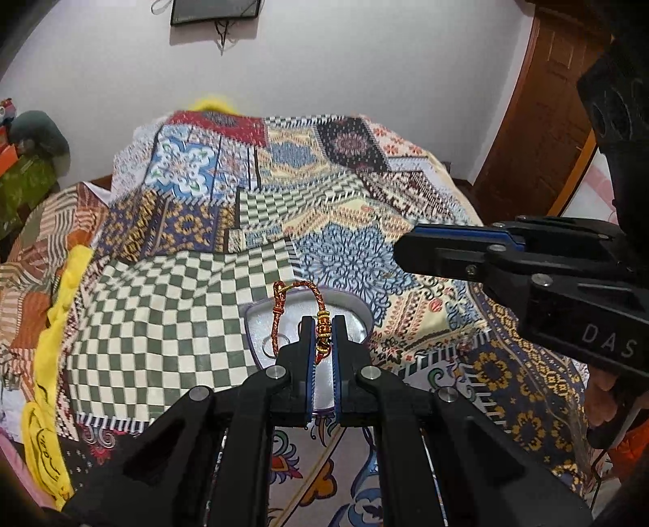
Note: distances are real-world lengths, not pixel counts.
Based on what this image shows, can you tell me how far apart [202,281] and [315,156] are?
44.1 centimetres

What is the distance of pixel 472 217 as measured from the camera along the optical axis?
0.500 meters

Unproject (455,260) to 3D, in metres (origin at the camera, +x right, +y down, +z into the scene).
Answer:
(0.051, 0.000, 0.089)

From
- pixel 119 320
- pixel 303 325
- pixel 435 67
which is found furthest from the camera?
pixel 435 67

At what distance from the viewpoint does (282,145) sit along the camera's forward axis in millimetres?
558

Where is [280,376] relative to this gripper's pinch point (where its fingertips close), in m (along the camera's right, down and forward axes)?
(-0.015, 0.004, -0.054)

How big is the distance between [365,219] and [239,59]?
1.134m

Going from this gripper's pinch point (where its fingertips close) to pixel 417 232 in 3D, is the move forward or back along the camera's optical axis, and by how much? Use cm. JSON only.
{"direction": "back", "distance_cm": 2.3}

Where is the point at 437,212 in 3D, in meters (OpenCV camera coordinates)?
(0.235, -0.103, 0.481)

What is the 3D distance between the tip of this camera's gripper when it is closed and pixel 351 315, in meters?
0.075

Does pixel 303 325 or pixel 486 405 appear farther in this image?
pixel 486 405

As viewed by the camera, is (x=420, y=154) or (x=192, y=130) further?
(x=420, y=154)

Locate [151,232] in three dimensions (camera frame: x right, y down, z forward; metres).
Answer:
(-0.238, -0.039, 0.278)

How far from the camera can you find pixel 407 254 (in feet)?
0.358

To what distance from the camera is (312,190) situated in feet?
1.318

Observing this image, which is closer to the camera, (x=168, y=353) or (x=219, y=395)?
(x=219, y=395)

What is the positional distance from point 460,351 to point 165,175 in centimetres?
44.9

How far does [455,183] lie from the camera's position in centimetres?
193.0

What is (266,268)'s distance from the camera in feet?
0.805

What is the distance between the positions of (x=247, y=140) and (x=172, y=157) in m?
0.210

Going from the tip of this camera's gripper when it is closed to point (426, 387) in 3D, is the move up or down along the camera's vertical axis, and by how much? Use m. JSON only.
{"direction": "down", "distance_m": 0.058}

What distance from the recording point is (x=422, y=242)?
4.02 inches

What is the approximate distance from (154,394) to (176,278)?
0.121 m

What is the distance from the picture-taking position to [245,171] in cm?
43.1

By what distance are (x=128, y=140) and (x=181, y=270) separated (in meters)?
1.268

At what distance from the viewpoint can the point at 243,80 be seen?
928 mm

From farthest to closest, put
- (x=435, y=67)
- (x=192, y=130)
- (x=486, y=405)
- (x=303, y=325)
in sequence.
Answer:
1. (x=435, y=67)
2. (x=192, y=130)
3. (x=486, y=405)
4. (x=303, y=325)
